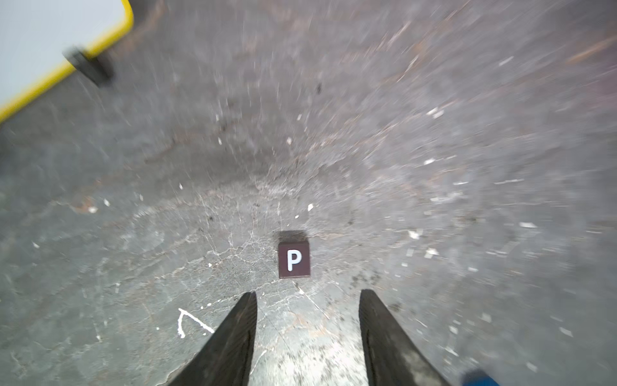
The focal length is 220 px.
Query: Let me know the depth of the point at (445, 353).
Result: About 8.3 inches.
Query: Let me know the depth of the point at (560, 317).
Result: About 8.7 inches.
Query: Let me know the depth of the point at (563, 178).
Result: About 9.3 inches.
Query: Let me know the depth of the floor at (433, 133).
Result: About 9.3 inches.
Query: Let me know the depth of the point at (145, 177).
Result: About 8.6 inches.
Query: Let me know the depth of the point at (378, 285).
Result: About 8.5 inches.
